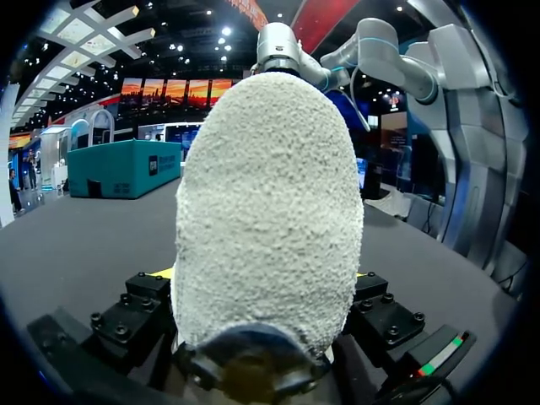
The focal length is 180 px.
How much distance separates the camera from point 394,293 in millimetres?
119

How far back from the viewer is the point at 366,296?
61 mm

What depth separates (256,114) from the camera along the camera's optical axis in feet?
0.165

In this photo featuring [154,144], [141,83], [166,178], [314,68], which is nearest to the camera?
[314,68]

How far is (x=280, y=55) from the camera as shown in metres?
0.273

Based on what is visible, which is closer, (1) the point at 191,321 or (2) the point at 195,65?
(1) the point at 191,321

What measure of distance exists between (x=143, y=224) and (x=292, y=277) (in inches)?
10.79

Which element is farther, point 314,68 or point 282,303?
point 314,68

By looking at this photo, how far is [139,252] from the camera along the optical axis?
0.162 m

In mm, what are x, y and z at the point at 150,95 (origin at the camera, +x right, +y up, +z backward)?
(-3660, 3427, -4135)

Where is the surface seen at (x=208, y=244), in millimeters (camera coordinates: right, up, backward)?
(-16, -12, -49)

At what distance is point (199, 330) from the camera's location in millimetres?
46

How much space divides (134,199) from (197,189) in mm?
413

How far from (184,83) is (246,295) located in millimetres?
6295

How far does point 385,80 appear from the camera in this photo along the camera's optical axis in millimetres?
324

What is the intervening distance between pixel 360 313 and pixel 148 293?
0.087 metres

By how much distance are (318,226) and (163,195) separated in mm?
441

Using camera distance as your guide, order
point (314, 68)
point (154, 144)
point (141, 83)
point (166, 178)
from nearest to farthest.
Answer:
point (314, 68) → point (154, 144) → point (166, 178) → point (141, 83)

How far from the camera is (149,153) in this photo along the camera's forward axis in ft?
1.304

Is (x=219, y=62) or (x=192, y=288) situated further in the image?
(x=219, y=62)

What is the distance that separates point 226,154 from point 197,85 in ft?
20.103

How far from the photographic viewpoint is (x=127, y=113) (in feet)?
13.200

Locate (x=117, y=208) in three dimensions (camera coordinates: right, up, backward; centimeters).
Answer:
(-30.3, -1.4, -27.8)
